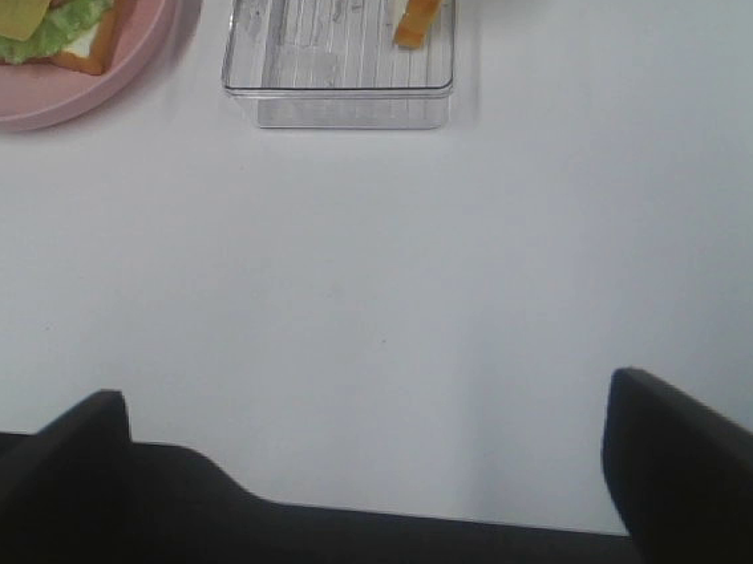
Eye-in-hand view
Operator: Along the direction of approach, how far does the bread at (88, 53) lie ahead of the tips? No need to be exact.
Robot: 13 in
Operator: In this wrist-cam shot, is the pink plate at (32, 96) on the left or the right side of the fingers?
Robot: left
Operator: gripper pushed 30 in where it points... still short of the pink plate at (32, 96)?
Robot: nope
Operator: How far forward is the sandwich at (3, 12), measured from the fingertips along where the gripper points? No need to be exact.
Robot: 14 in
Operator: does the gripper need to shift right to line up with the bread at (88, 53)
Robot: nope
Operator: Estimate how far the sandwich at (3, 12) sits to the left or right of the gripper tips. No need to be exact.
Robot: left 8 in
